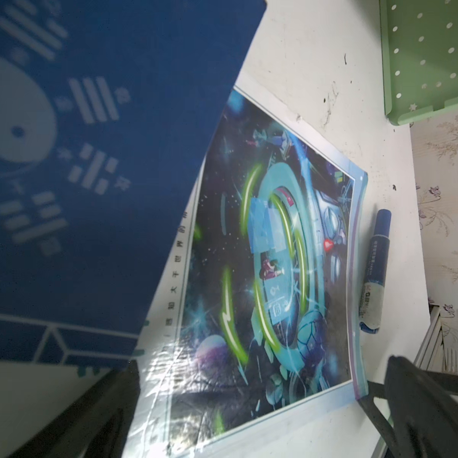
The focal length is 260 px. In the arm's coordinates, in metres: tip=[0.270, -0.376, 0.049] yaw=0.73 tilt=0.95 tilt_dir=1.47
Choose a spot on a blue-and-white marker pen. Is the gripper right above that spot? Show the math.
Blue-and-white marker pen: at (371, 299)
Spot straight below the gripper: (197, 347)
Gap right in the image ≈ 0.190 m
Gap up in the image ≈ 0.001 m
Image right, in the arm's axes = (cos(yaw), sin(yaw)) = (cos(0.73), sin(0.73)) = (0.745, 0.667)
Image up, in the arm's axes = (-sin(yaw), cos(yaw)) = (-0.667, 0.745)
Move = gap right × image right + gap up × image up = 0.190 × (0.745, 0.667) + 0.001 × (-0.667, 0.745) = (0.141, 0.127) m
Goal = tip + move = (0.270, -0.376) + (0.141, 0.127) = (0.411, -0.249) m
Length of the move = √(0.141² + 0.127²) = 0.190 m
Lined up (within 0.02 m)? 0.190 ≥ 0.02, so no
